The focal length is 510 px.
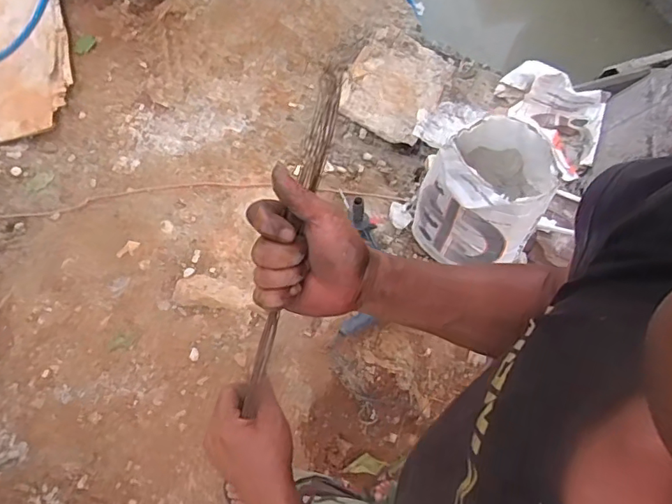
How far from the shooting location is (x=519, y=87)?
1922 mm

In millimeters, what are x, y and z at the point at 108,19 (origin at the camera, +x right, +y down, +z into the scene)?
(-867, -888, 1932)

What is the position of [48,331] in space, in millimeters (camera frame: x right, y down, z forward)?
(-838, 232, 1477)

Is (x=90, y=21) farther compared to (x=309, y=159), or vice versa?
(x=90, y=21)

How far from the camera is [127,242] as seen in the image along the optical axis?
1566mm

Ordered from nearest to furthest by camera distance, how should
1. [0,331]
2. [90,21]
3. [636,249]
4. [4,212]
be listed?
[636,249] → [0,331] → [4,212] → [90,21]

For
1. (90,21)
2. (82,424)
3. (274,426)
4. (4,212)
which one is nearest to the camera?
(274,426)

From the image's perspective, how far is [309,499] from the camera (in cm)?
76.6

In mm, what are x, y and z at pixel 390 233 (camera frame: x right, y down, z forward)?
(180, -60, 1680)

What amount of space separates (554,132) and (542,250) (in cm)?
56.1

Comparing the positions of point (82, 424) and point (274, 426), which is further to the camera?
point (82, 424)

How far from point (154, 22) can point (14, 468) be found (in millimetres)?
1550

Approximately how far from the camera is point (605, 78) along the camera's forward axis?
1.948 m

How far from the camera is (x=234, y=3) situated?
6.388 feet

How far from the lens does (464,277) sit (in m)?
0.485

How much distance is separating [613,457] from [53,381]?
1510 millimetres

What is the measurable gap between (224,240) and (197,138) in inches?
16.35

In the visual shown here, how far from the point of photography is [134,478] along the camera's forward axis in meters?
1.279

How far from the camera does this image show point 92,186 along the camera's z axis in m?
1.695

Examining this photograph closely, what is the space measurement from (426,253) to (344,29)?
911 mm

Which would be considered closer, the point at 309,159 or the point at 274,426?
the point at 274,426

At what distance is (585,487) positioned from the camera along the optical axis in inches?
8.88

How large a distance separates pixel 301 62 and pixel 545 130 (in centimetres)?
96.8
